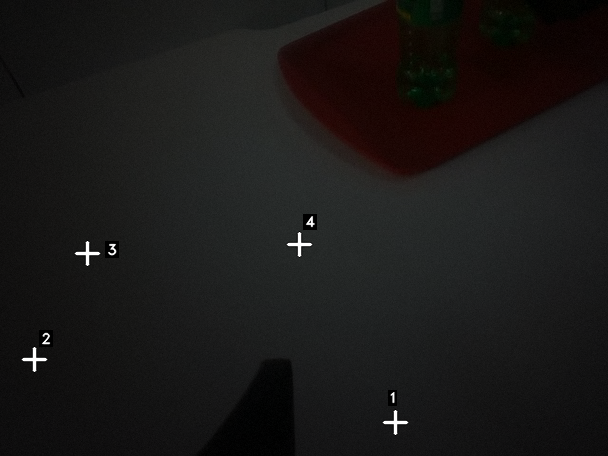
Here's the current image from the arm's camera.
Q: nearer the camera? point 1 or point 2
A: point 1
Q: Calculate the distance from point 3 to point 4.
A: approximately 19.3 cm
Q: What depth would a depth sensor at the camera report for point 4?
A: approximately 51.1 cm
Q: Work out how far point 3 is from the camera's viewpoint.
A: approximately 53.1 cm
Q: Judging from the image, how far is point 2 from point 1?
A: approximately 28.5 cm
